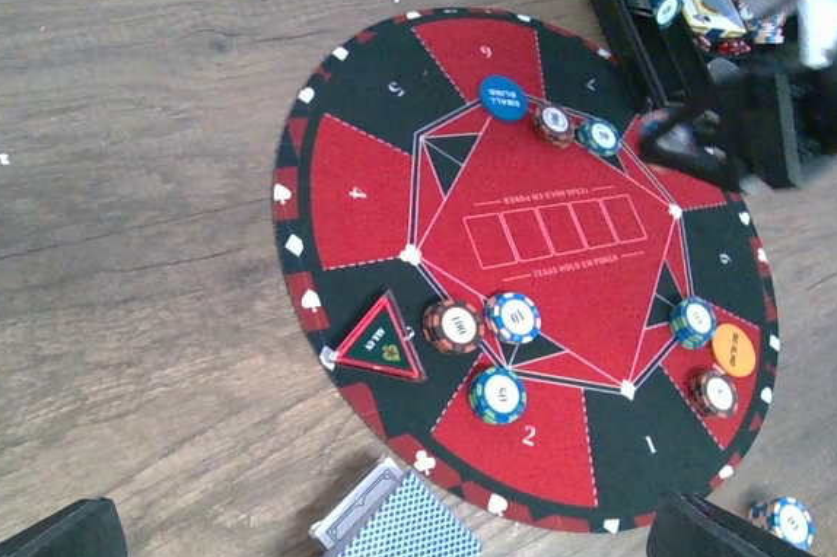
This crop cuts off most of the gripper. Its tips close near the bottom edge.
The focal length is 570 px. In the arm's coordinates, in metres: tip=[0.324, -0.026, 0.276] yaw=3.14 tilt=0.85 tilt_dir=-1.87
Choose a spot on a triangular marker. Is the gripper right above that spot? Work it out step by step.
Triangular marker: at (379, 346)
Where the gripper would land: (243, 540)
Error right in the image: about 0.082 m
Error up in the image: about 0.125 m
Image right, in the arm's axes = (cos(yaw), sin(yaw)) = (cos(3.14), sin(3.14)) = (-1.000, 0.002)
Image up, in the arm's axes = (-sin(yaw), cos(yaw)) = (-0.002, -1.000)
Move = error right * image right + error up * image up = 0.082 * (-1.000, 0.002) + 0.125 * (-0.002, -1.000) = (-0.082, -0.125) m
Goal = tip + move = (0.324, -0.026) + (-0.082, -0.125) = (0.242, -0.151) m
Length of the move = sqrt((-0.082)^2 + (-0.125)^2) = 0.149 m
Lined up (within 0.02 m)? 0.149 >= 0.02, so no
